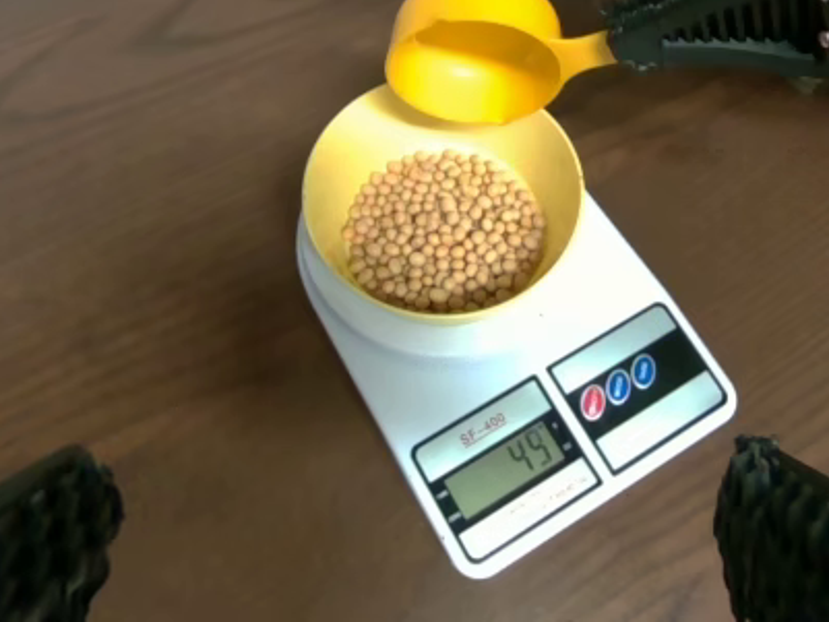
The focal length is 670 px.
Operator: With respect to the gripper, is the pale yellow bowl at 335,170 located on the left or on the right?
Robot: left
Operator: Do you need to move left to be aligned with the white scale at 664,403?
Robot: no
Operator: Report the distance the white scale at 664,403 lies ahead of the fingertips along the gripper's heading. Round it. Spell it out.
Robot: eighteen centimetres
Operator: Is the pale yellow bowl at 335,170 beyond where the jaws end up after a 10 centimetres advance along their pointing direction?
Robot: yes
